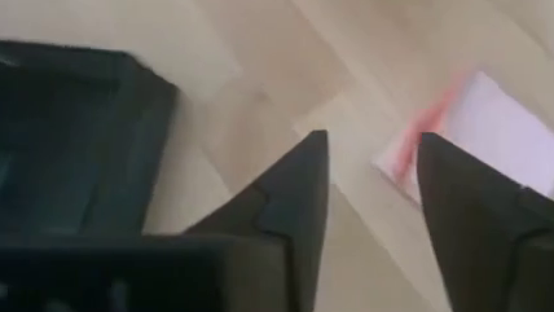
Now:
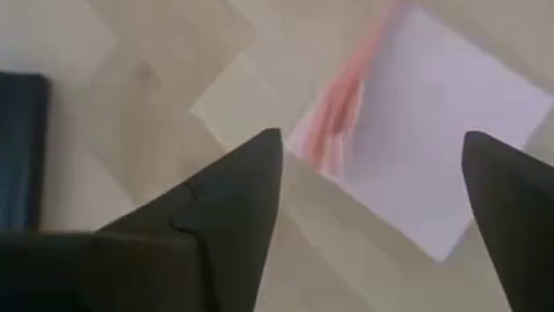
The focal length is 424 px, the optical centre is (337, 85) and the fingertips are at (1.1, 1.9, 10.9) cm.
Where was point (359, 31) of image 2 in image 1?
[438, 87]
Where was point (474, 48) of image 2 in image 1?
[519, 109]
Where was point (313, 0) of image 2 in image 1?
[404, 61]
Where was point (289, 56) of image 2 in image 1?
[380, 98]
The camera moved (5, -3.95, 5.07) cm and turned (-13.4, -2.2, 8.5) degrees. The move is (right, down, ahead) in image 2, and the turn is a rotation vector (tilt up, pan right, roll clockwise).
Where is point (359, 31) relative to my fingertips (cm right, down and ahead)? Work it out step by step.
In image 1: (438, 87)
Lens distortion: small
Corrected for the turn = (438, 87) rotated by (13.4, 2.2, -8.5) degrees = (450, -31)
Parallax in x = 450 - 359 = 91 px
Pixels from centre = 450 - 337 = 113 px
Depth = (focal length * move right - pixels from centre * move ahead) / parallax = (424 * 5 - 113 * 5.07) / 91 = (2120 - 572.91) / 91 = 1547.09 / 91 = 17.0 cm
Right of the camera = (x - centre x) * depth / focal length = (359 - 337) * 17.0 / 424 = 0.9 cm
Down from the camera = (y - centre y) * depth / focal length = (31 - 85) * 17.0 / 424 = -2.2 cm
Offset = (right, down, depth) - fingertips = (0.9, -2.2, 17.0) - (1.1, 1.9, 10.9) = (-0.2, -4.1, 6.1) cm
Would closing now pinch that exact spot? no
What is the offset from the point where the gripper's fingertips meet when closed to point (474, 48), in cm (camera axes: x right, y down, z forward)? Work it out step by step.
In image 1: (519, 109)
Lens distortion: small
Corrected for the turn = (519, 109) rotated by (13.4, 2.2, -8.5) degrees = (537, -21)
Parallax in y = -21 - 48 = -69 px
Pixels from centre = -21 - 85 = -106 px
Depth = (focal length * move down - pixels from centre * move ahead) / parallax = (424 * (-3.95) - (-106) * 5.07) / (-69) = (-1674.8 - (-537.42)) / (-69) = -1137.38 / (-69) = 16.5 cm
Right of the camera = (x - centre x) * depth / focal length = (474 - 337) * 16.5 / 424 = 5.3 cm
Down from the camera = (y - centre y) * depth / focal length = (48 - 85) * 16.5 / 424 = -1.4 cm
Offset = (right, down, depth) - fingertips = (5.3, -1.4, 16.5) - (1.1, 1.9, 10.9) = (4.2, -3.3, 5.6) cm
Would closing now pinch that exact spot? no
